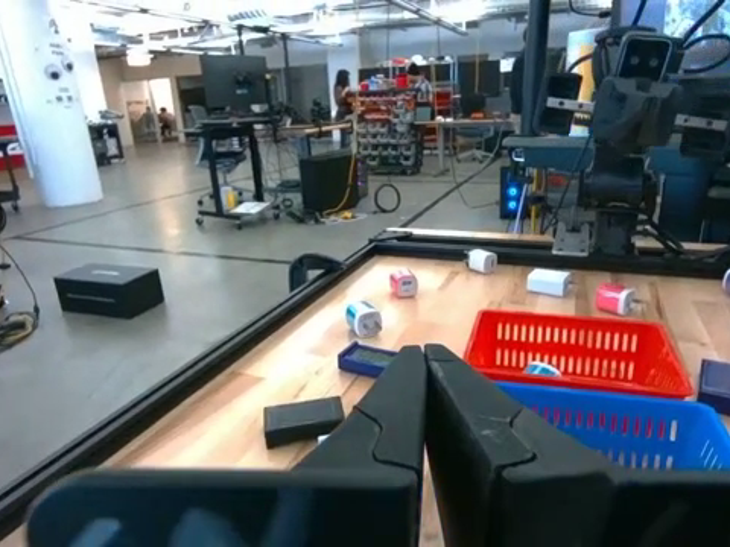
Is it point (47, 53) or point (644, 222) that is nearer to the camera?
point (644, 222)

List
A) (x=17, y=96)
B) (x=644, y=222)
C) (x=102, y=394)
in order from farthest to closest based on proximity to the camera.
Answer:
1. (x=17, y=96)
2. (x=102, y=394)
3. (x=644, y=222)

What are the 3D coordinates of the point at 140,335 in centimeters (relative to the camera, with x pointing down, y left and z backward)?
(31.0, 112.5, -249.2)

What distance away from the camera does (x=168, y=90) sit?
535.1 centimetres

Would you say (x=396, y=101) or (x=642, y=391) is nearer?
(x=642, y=391)

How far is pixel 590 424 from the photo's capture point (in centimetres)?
31.7

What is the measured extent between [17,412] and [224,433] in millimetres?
1982

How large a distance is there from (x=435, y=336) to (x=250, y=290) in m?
2.529

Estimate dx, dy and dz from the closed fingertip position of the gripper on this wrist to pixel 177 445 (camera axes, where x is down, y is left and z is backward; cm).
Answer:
(11.5, 16.0, -27.8)

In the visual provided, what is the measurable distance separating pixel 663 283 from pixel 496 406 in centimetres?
67.3

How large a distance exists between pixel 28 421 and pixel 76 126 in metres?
3.947

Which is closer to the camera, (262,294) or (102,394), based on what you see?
(102,394)

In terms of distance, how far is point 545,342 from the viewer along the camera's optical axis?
439 mm

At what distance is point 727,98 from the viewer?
0.469 metres

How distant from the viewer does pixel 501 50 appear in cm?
481.1

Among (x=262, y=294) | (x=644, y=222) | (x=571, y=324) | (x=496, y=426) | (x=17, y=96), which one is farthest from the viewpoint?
(x=17, y=96)

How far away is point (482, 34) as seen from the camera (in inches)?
187.94

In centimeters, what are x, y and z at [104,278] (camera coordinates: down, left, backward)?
(3.0, 145.9, -278.3)

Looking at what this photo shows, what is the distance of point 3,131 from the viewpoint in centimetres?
499.5

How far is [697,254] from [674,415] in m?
0.476

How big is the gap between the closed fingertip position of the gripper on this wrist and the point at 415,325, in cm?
45.8

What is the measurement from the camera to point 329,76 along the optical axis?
503.8cm

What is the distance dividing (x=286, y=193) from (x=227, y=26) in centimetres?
187.6

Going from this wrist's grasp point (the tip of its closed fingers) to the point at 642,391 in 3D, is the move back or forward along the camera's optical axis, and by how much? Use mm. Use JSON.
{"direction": "forward", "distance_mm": 209}

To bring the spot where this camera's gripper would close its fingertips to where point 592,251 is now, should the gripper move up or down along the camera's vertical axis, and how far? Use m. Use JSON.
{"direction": "up", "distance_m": 0.053}

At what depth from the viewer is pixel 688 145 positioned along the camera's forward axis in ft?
1.628

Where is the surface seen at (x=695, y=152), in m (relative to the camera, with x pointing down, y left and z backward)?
(-0.125, -0.343, -0.497)
